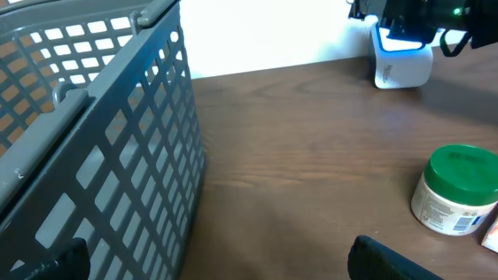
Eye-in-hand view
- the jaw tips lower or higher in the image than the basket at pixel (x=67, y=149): Lower
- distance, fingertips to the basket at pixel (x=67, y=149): 3 inches
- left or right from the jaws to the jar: Right
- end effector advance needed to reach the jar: 6 inches
